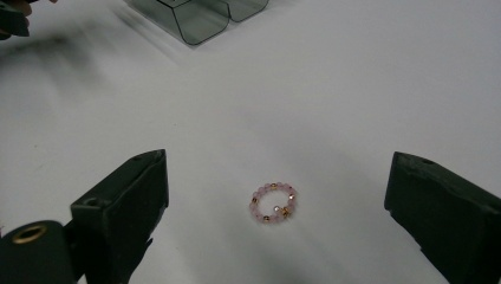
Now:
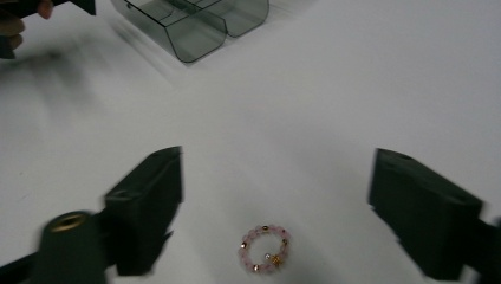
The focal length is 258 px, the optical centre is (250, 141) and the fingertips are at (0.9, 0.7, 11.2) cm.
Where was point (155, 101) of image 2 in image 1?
[162, 80]
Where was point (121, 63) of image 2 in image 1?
[126, 46]
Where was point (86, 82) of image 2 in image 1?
[93, 64]
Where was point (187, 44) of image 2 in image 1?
[191, 28]
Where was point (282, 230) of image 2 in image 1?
[289, 186]
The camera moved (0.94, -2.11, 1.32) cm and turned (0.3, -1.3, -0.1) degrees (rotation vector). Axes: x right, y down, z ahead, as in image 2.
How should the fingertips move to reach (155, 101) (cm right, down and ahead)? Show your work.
In image 1: (162, 80)
Lens distortion: small
Without the rotation = (162, 80) rotated by (-0.3, 1.3, 0.1) degrees = (169, 82)
Shift in y = 82 - 101 = -19 px
Pixels from centre = 82 - 141 = -59 px
Depth = (focal length * move down - pixels from centre * move ahead) / shift = (258 * (-2.11) - (-59) * 1.32) / (-19) = (-544.38 - (-77.88)) / (-19) = -466.5 / (-19) = 24.6 cm
Right of the camera = (x - centre x) * depth / focal length = (155 - 250) * 24.6 / 258 = -9.1 cm
Down from the camera = (y - centre y) * depth / focal length = (101 - 141) * 24.6 / 258 = -3.8 cm
From the fingertips = (right, down, depth) - fingertips = (-9.1, -3.8, 24.6) - (0.9, 0.7, 11.2) = (-10.0, -4.5, 13.4) cm
If I closed now, would that point be between the fingertips? no
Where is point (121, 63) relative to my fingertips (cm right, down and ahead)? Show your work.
In image 1: (126, 46)
Lens distortion: small
Without the rotation = (126, 46) rotated by (-0.3, 1.3, 0.1) degrees = (134, 48)
Shift in y = 48 - 63 = -15 px
Pixels from centre = 48 - 141 = -93 px
Depth = (focal length * move down - pixels from centre * move ahead) / shift = (258 * (-2.11) - (-93) * 1.32) / (-15) = (-544.38 - (-122.76)) / (-15) = -421.62 / (-15) = 28.1 cm
Right of the camera ~ -14.2 cm
Down from the camera ~ -8.6 cm
From the fingertips = (right, down, depth) - fingertips = (-14.2, -8.6, 28.1) - (0.9, 0.7, 11.2) = (-15.1, -9.3, 16.9) cm
If I closed now, would that point be between the fingertips? no
